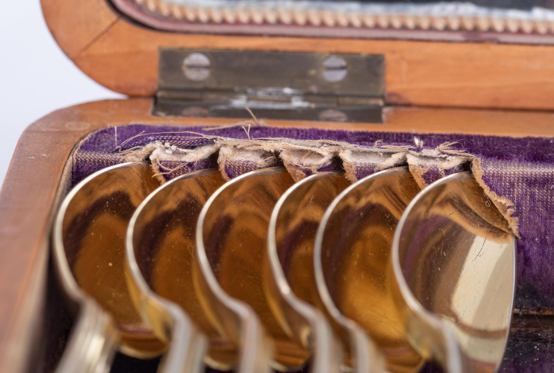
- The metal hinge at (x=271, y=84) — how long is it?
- I'd put the metal hinge at (x=271, y=84) at 39 mm.
